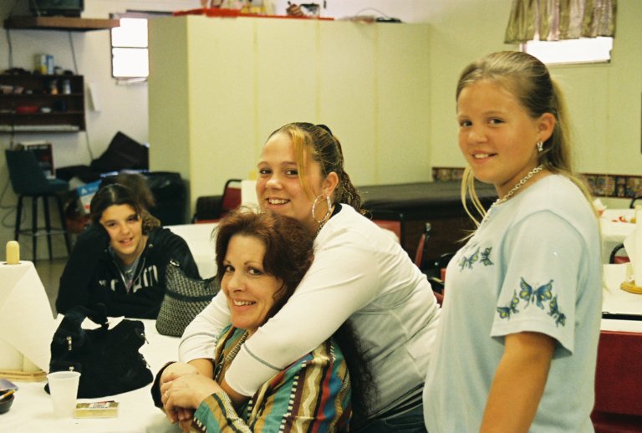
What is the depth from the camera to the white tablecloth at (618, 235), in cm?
486.7
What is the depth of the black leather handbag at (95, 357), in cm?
239.8
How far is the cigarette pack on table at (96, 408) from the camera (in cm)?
222.1
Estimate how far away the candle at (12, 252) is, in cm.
254.5
